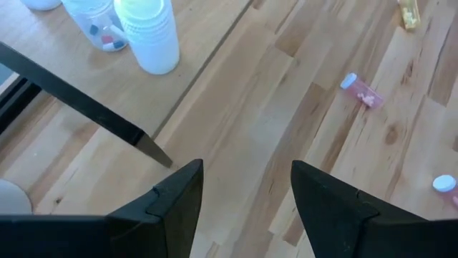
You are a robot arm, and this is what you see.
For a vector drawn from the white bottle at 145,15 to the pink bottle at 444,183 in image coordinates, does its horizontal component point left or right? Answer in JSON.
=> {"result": "right"}
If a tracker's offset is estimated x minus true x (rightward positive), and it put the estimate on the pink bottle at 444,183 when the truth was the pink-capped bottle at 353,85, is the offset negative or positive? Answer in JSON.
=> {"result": "positive"}
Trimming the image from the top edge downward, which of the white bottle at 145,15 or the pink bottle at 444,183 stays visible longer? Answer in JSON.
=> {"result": "the pink bottle"}
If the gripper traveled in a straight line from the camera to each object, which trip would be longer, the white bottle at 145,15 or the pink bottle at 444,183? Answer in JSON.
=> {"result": "the pink bottle"}
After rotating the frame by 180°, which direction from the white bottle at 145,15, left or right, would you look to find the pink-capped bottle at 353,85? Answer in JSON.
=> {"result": "left"}
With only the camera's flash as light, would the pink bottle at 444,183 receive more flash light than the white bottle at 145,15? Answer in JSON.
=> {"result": "no"}
